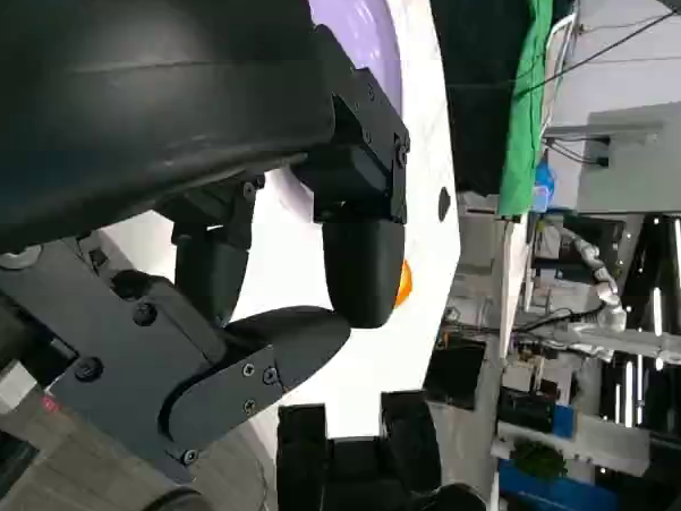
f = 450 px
Relative to the camera, the point at column 611, row 341 sits at a depth of 7 ft.
The camera's distance to the point at column 622, row 318 comes out to 7 ft.
The camera's distance to the point at column 101, row 507 comes out to 3 ft.
